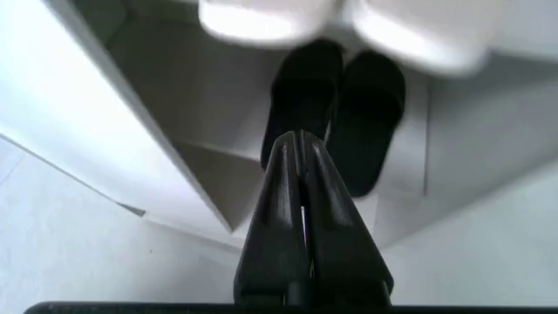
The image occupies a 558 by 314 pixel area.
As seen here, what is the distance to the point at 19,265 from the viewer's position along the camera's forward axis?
2.125ft

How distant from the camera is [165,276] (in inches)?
24.01

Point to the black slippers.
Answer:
(336, 105)

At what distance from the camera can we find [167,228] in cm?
63.5

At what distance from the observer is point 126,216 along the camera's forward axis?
0.665 m

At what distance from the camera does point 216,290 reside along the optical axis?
0.581 m

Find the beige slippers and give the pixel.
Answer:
(270, 17)

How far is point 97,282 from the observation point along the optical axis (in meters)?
0.619

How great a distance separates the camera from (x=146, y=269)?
2.030ft

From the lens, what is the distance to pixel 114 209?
0.681 m
